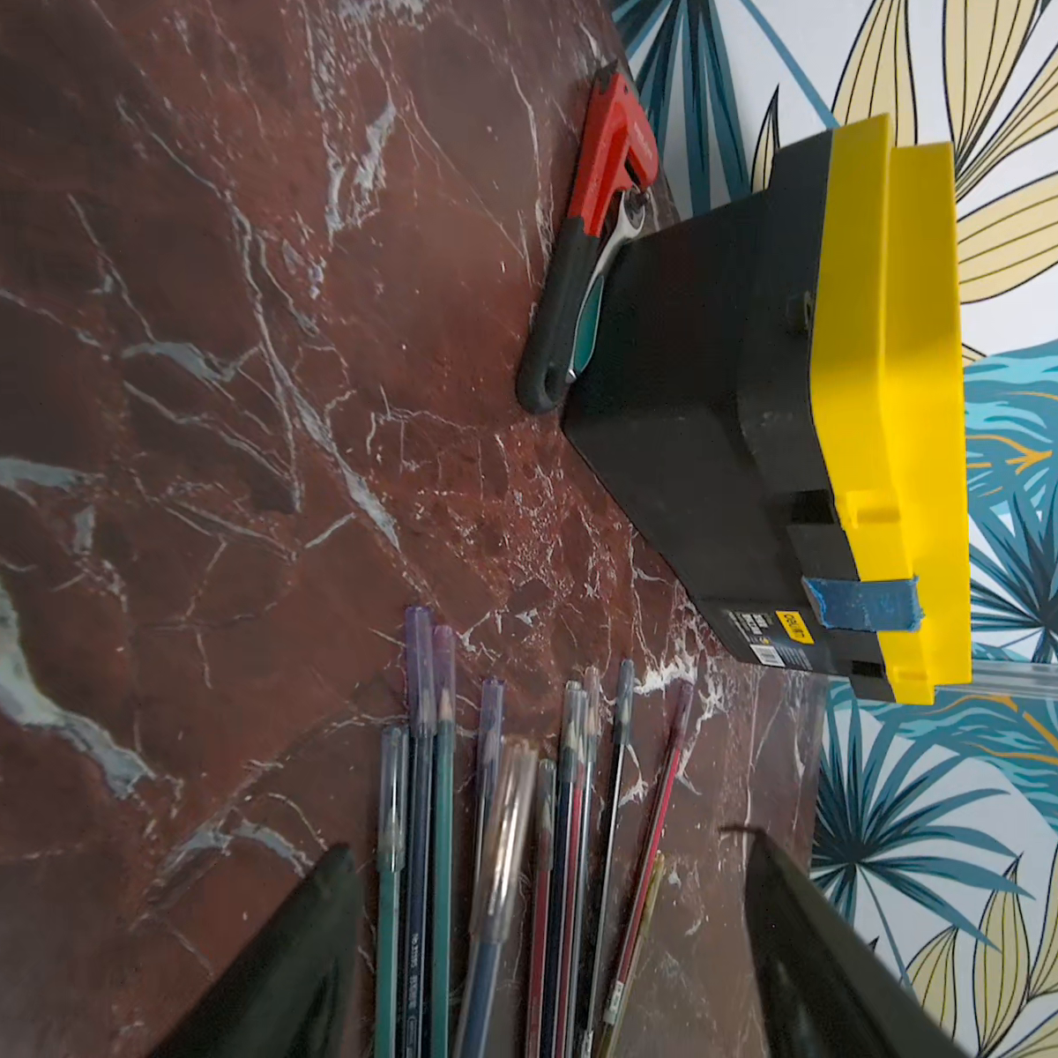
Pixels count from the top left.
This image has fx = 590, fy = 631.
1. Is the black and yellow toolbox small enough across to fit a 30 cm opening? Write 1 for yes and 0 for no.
1
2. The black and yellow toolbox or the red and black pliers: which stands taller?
the black and yellow toolbox
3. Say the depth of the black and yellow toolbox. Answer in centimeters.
23.7 cm
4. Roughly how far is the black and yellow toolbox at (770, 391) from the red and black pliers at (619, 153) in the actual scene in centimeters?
19.5 cm
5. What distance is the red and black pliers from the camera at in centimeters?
34.7 cm
